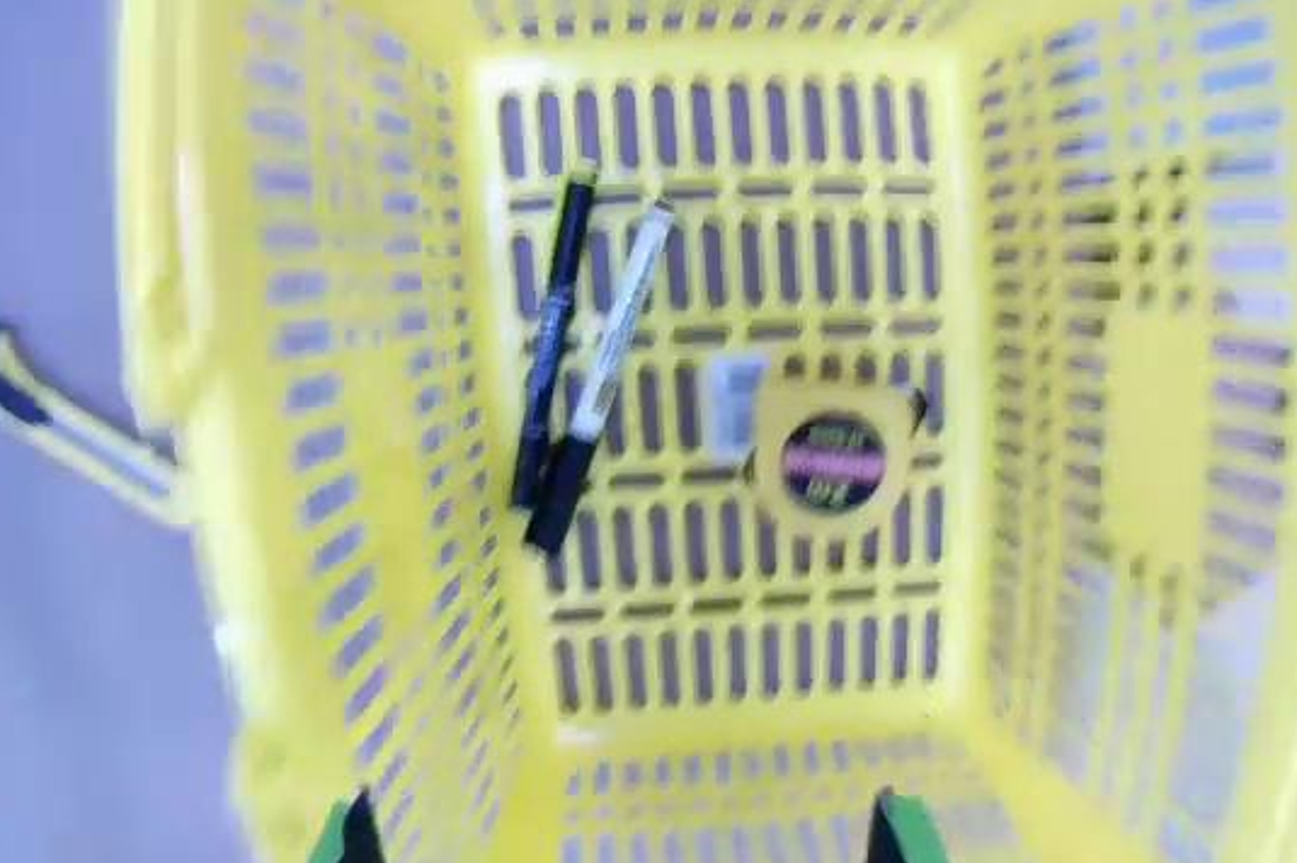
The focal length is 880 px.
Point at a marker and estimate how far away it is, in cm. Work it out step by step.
Location: (575, 452)
Edge pixels: (541, 548), (664, 203)
Span in pixels = sqrt((664 - 541)^2 + (548 - 203)^2) = 366 px
Physical span: about 13.5 cm
Distance from the camera = focal length * physical span / span in pixels = 880 * 13.5 / 366 = 32.5 cm
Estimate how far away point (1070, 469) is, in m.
0.267
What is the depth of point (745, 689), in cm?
35.7
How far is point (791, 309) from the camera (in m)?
0.314
